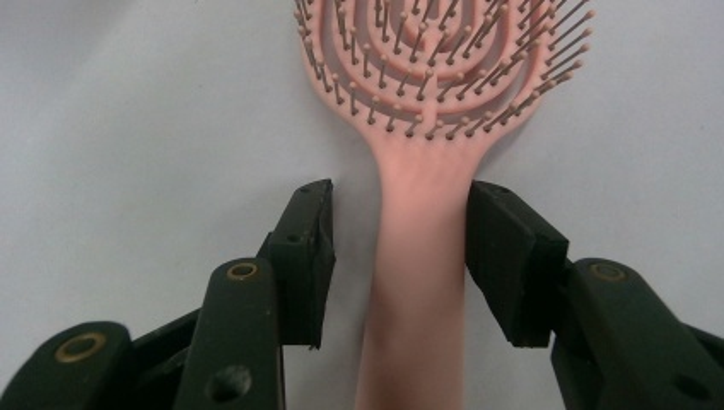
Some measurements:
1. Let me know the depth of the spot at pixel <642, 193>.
11.0 centimetres
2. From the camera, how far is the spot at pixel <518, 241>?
6.9 centimetres
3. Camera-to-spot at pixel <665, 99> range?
11.0 centimetres
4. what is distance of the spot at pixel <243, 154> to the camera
11.4 centimetres
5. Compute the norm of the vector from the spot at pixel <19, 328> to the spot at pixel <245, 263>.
10.1 centimetres
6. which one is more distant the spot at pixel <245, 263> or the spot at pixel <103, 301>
the spot at pixel <103, 301>
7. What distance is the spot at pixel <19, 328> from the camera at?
11.6 centimetres
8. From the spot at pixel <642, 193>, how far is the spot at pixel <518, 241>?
6.9 centimetres
